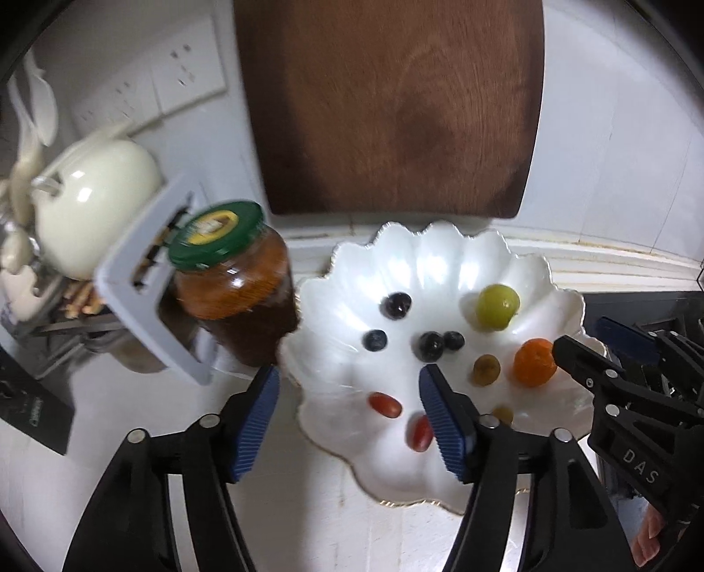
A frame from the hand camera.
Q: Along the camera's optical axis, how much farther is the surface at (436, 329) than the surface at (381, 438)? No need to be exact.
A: 3 inches.
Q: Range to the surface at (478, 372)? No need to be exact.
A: 8 inches.
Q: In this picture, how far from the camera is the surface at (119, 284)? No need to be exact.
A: 5 inches.
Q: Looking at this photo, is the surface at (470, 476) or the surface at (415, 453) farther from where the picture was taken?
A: The surface at (415, 453).
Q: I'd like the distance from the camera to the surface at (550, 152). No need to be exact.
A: 8 inches.
